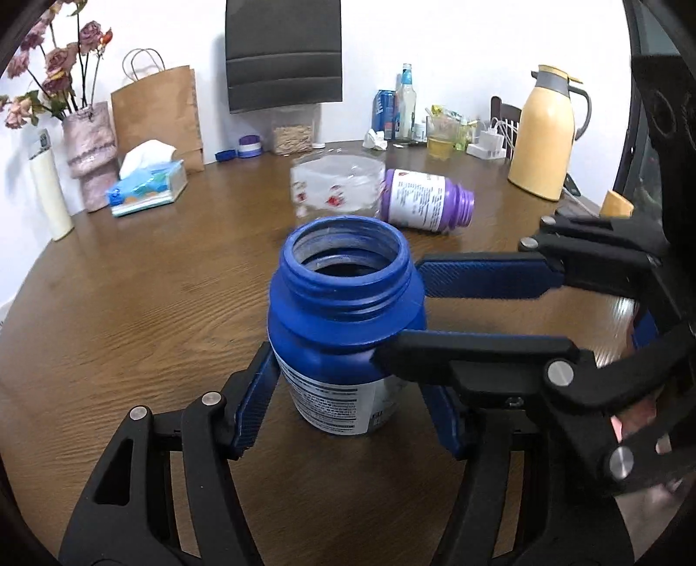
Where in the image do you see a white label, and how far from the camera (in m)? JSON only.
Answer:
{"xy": [330, 405], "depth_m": 0.097}

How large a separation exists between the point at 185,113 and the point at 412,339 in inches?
24.96

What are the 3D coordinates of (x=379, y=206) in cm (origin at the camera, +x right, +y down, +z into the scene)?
(2.6, -5.6, 20.2)

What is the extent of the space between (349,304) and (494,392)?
4.6 centimetres

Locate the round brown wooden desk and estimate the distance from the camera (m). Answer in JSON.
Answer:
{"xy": [131, 314], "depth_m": 0.181}

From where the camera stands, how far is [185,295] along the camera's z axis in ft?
0.667

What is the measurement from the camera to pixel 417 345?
0.069m

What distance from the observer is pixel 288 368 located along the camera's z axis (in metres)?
0.090

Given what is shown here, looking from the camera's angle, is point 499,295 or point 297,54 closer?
point 499,295

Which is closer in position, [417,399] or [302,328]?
[302,328]

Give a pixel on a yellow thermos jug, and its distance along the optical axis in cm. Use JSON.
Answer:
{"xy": [546, 135], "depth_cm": 38.3}

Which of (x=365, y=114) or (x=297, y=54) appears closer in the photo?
(x=297, y=54)

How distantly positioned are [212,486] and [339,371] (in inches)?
2.03

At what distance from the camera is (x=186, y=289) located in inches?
8.23

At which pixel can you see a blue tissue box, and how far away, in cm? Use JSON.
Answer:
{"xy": [148, 190], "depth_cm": 33.4}

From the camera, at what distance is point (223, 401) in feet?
0.229

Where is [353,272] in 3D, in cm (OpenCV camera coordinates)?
(0.3, -0.2, 10.4)

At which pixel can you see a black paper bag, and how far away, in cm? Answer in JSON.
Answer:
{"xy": [283, 52], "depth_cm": 39.6}

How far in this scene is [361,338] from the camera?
0.077 metres

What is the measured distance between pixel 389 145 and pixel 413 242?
0.533 m

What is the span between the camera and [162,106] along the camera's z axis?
1.275 feet

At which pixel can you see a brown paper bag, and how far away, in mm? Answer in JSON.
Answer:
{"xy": [159, 116], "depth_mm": 396}

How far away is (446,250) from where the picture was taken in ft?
0.870
